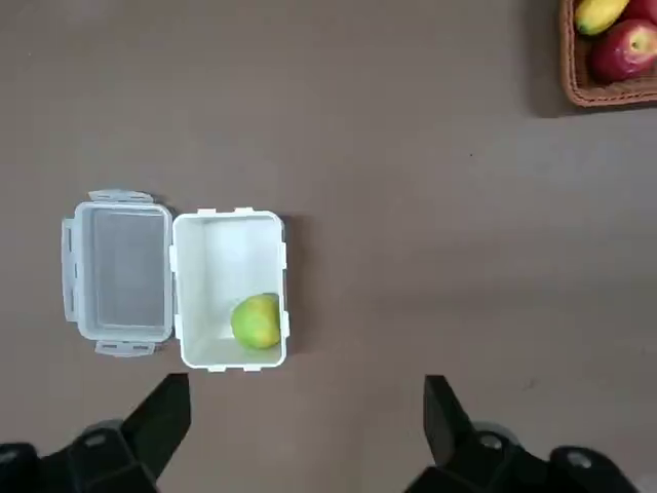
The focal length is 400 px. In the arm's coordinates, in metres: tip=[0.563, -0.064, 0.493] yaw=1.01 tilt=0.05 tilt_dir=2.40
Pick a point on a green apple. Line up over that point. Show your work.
Green apple: at (254, 318)
Going straight down, the gripper lands at: (327, 260)
Offset right in the picture ≈ -0.108 m
Offset up in the picture ≈ -0.081 m
Picture right, in the arm's axes = (cos(yaw), sin(yaw)) = (cos(1.01), sin(1.01)) = (0.532, 0.847)
Picture up, in the arm's axes = (-sin(yaw), cos(yaw)) = (-0.847, 0.532)
Move = offset right × picture right + offset up × picture up = -0.108 × (0.532, 0.847) + (-0.081) × (-0.847, 0.532) = (0.011, -0.135) m
Goal = tip + move = (0.563, -0.064) + (0.011, -0.135) = (0.574, -0.199) m
Distance to move = √(0.011² + (-0.135)²) = 0.135 m
Lined up before the move (within 0.02 m)? 0.135 ≥ 0.02, so no
